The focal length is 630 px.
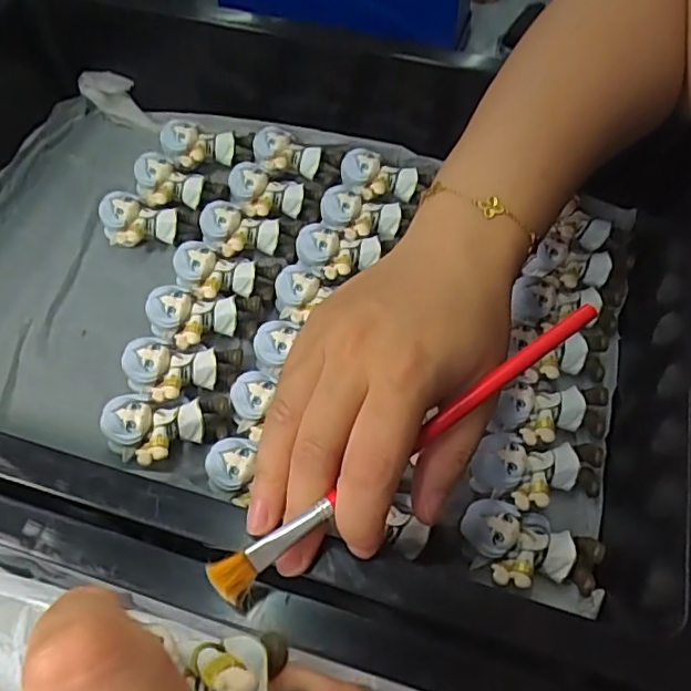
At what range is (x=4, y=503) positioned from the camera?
22.9cm

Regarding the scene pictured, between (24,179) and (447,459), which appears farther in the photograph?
(24,179)

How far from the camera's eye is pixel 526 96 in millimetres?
276

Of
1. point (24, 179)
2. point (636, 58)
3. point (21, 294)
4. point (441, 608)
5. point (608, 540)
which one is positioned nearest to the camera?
point (441, 608)

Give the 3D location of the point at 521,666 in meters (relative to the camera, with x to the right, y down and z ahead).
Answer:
(0.057, 0.105, 0.204)

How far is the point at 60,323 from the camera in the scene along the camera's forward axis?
1.220 feet

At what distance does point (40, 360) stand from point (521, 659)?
0.953ft

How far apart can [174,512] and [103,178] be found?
28.6 centimetres

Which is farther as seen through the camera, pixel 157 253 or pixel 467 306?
pixel 157 253

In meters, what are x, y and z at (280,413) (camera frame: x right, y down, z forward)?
(-0.022, 0.024, 0.216)

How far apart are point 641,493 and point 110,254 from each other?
1.106 ft

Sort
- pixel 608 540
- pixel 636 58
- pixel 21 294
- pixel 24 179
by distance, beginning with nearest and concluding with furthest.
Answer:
pixel 636 58 → pixel 608 540 → pixel 21 294 → pixel 24 179

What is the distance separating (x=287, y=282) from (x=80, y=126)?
21.5 centimetres

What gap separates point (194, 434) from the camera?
32.3cm

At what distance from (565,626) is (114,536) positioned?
160mm

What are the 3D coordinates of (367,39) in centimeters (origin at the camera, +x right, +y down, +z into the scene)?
(1.4, -19.9, 40.7)

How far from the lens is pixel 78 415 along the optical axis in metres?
0.34

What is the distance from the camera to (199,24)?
1.222 ft

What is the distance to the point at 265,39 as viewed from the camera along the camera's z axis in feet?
1.25

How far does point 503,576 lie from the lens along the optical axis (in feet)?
0.92

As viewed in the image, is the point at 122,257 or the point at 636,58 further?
the point at 122,257

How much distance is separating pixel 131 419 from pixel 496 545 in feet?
0.61

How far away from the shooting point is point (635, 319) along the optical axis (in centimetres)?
36.1
